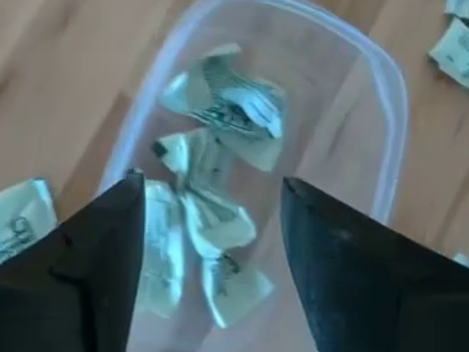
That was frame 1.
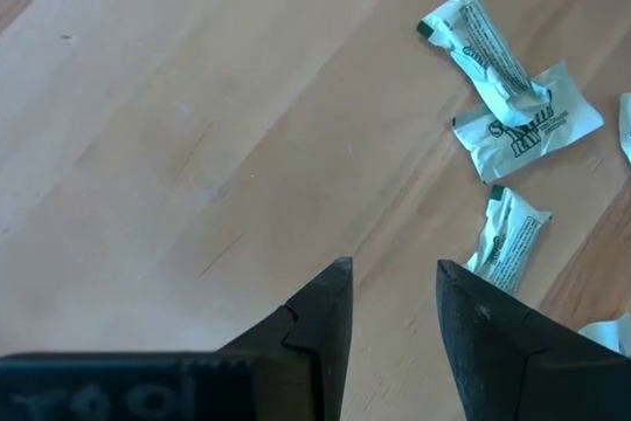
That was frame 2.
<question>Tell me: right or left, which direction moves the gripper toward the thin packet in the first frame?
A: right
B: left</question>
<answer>A: right</answer>
